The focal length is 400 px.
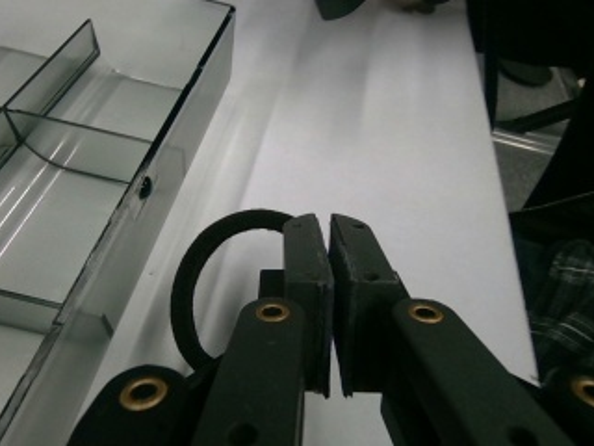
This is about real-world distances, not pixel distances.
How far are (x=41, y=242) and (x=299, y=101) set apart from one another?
127 millimetres

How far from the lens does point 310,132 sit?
7.27 inches

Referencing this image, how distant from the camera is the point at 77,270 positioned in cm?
12.9

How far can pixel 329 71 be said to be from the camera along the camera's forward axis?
215 mm

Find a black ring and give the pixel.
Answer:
(205, 270)

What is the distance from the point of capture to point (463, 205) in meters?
0.174

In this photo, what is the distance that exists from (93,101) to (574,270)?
1.009 ft

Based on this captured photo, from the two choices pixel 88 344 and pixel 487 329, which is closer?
pixel 88 344

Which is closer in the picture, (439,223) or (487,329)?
(487,329)

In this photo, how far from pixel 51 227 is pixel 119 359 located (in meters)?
0.055

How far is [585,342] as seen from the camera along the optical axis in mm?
232

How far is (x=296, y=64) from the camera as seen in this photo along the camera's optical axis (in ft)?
0.701

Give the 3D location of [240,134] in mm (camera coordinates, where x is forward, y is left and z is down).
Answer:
(177, 25, -39)

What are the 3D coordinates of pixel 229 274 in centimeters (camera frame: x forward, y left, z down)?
(13.6, 2.3, 1.7)

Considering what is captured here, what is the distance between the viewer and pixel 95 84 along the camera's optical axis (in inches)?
7.10

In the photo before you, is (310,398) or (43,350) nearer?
(43,350)

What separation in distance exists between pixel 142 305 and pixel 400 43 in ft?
0.685

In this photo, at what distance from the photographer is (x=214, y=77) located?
5.87 inches
